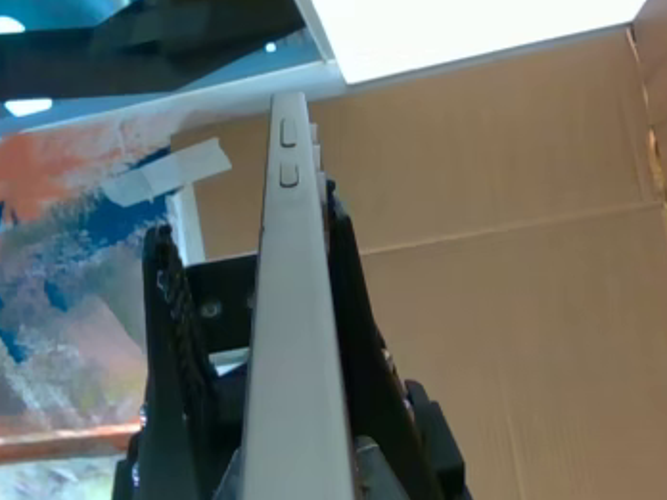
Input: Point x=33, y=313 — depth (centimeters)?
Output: 88.1 cm.
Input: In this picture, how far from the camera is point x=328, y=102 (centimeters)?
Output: Depth: 84.5 cm.
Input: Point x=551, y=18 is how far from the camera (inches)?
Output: Somewhere near 29.2 in.
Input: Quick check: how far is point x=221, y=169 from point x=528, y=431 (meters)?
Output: It's about 0.521 m.
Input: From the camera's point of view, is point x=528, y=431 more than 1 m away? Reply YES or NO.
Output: NO.
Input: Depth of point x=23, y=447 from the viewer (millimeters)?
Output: It's 862 mm away.
